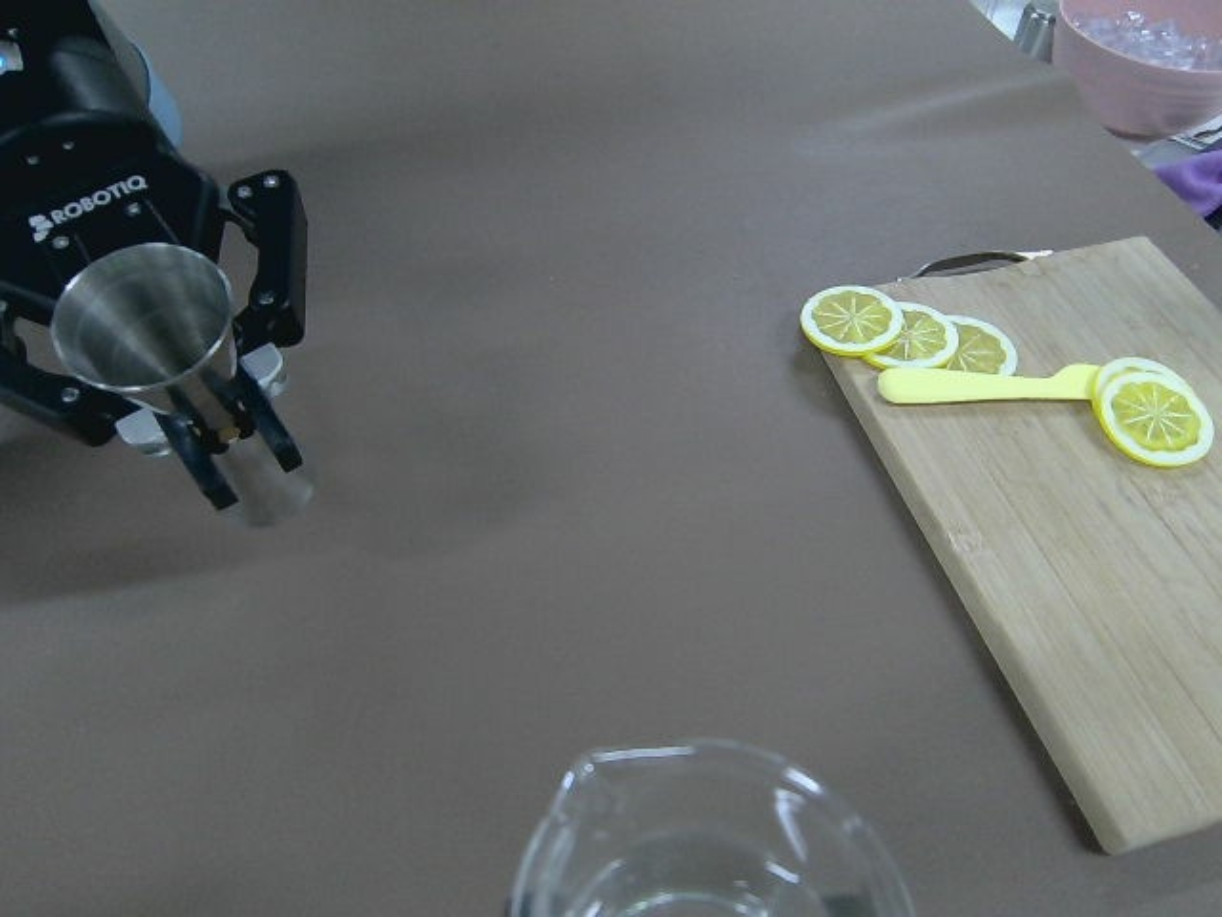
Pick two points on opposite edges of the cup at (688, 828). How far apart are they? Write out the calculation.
Actual size ≈ 13.5 cm
Edge pixels: (537, 828), (869, 828)
Apparent size = 869 − 537 = 332 px
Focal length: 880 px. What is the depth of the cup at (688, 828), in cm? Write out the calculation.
Depth = focal length × actual size / apparent size = 880 × 13.5 / 332 = 35.8 cm
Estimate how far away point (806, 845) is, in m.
0.35
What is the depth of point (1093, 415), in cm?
47.6
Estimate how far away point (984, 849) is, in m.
0.35
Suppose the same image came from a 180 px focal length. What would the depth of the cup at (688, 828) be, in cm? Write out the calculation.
Depth = focal length × actual size / apparent size = 180 × 13.5 / 332 = 7.3 cm
